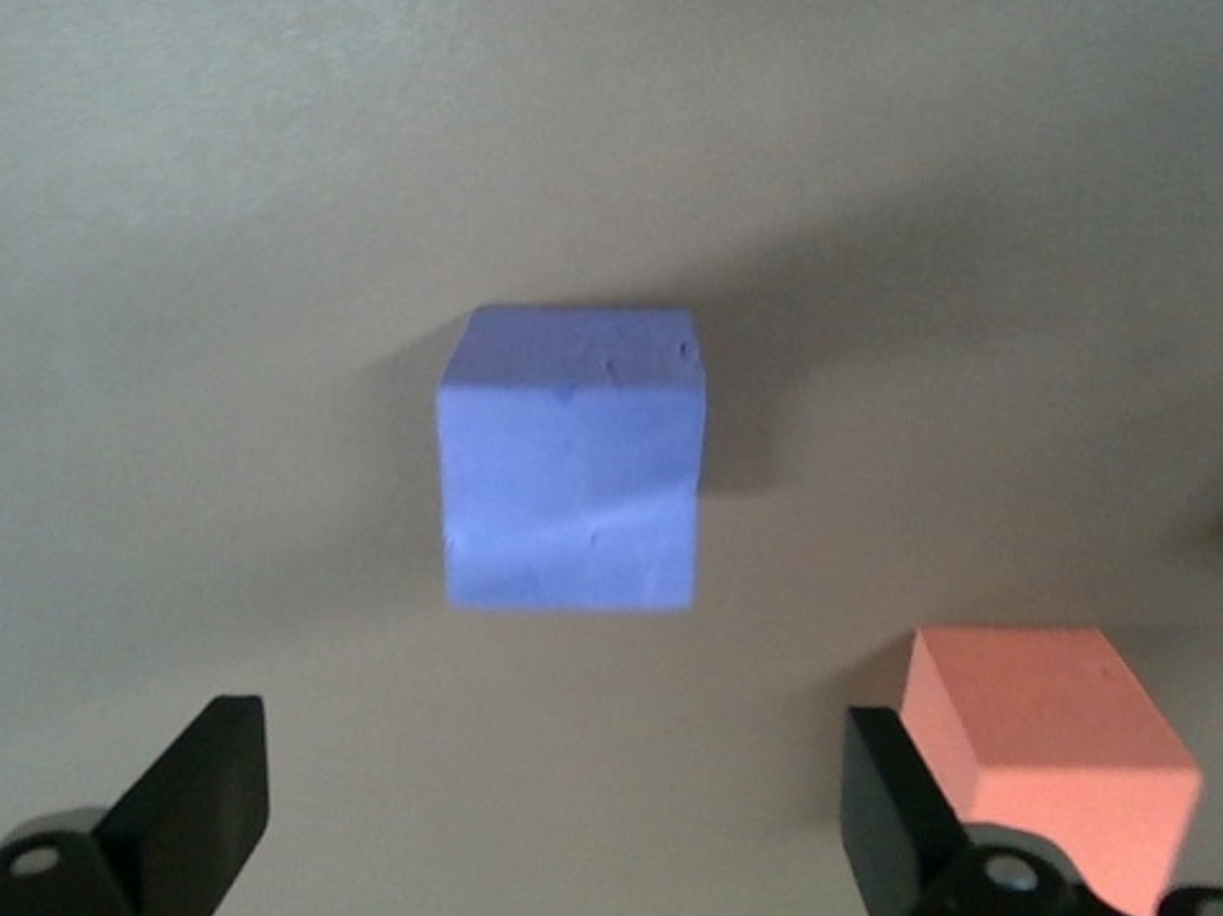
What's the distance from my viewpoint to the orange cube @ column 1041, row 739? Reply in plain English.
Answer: Estimated at 10.5 in.
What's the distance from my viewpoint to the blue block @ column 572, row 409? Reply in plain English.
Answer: Estimated at 8.6 in.
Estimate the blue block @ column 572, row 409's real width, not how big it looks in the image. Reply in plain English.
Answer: Just about 2.3 in.
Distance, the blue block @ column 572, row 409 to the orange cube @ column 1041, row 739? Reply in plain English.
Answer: approx 6.4 in
